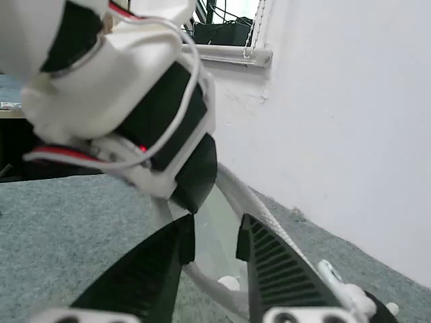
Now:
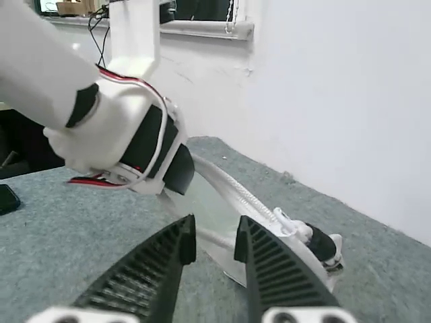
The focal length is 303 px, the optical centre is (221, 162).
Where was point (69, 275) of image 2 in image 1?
[36, 302]
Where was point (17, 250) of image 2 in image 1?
out of view
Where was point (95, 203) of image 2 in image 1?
[81, 221]
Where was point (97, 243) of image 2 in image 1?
[76, 267]
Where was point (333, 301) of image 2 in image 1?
on the gripper
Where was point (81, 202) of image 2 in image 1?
[66, 218]
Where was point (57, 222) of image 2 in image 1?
[34, 238]
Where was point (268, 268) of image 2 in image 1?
on the gripper
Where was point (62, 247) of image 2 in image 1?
[35, 268]
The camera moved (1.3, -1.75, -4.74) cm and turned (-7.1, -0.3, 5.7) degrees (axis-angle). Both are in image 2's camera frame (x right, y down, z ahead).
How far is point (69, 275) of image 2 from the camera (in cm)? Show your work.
In image 1: (36, 302)
Lens distortion: small
With the camera's turn undone = (36, 302) rotated by (7.1, 0.3, -5.7) degrees = (60, 275)
Disparity in x = 60 - 69 = -9 px, too small to triangulate
Depth by eye ≈ 37.4 cm
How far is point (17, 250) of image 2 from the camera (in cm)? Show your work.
In image 1: out of view, so can't triangulate
Depth by eye ≈ 39.5 cm
